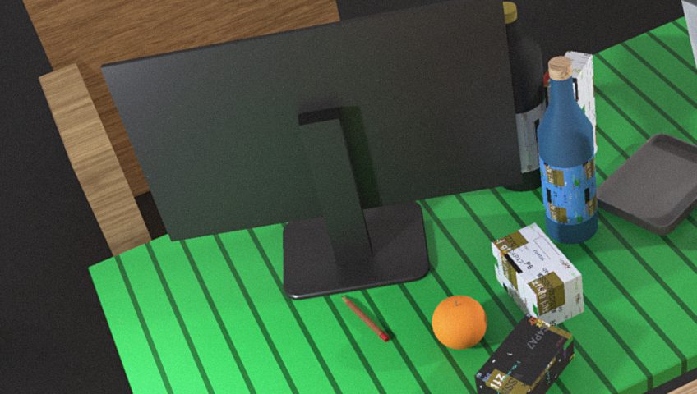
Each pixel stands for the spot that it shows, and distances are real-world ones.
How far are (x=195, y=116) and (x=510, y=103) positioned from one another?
1.408ft

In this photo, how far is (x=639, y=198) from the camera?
1.715 meters

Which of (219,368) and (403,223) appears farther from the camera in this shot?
(403,223)

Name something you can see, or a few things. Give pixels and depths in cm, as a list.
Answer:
- bottle [567,161]: 156.8 cm
- tray [653,185]: 172.9 cm

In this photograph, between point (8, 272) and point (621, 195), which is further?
point (8, 272)

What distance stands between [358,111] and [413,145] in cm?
10.0

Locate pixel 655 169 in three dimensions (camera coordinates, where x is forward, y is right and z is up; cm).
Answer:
(175.4, 46.8, 4.2)

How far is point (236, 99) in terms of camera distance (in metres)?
1.541

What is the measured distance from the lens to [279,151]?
160.5cm

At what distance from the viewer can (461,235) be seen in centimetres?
173.0

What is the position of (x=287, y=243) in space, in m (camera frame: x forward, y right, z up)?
(1.773, -0.094, -0.072)

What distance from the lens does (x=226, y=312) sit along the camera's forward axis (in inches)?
67.08

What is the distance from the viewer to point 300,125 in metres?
1.542

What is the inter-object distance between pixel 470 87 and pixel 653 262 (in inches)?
14.41

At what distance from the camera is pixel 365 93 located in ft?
5.065

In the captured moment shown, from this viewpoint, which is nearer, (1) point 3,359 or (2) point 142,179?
(1) point 3,359

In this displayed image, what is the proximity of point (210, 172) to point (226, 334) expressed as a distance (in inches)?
9.43

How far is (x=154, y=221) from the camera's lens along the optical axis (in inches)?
127.79
